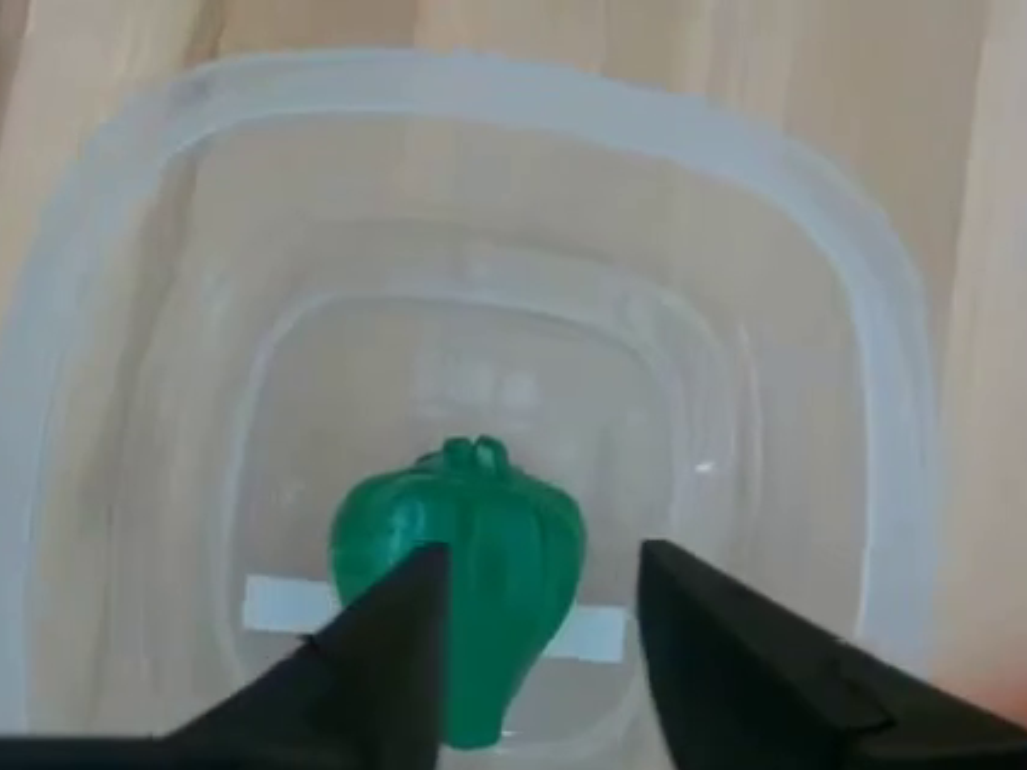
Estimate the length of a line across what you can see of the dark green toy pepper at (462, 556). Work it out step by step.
Physical span ≈ 4.4 cm
Edge pixels: (398, 470), (536, 656)
Span in pixels = √((536 − 398)² + (656 − 470)²) = 232 px
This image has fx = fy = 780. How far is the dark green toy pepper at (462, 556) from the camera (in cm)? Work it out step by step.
Distance = focal length × physical span / span in pixels = 780 × 4.4 / 232 = 14.8 cm
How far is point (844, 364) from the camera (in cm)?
18.8
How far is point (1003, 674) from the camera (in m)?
0.185
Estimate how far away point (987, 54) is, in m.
0.193
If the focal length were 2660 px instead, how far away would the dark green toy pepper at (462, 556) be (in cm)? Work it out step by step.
Distance = focal length × physical span / span in pixels = 2660 × 4.4 / 232 = 50.4 cm
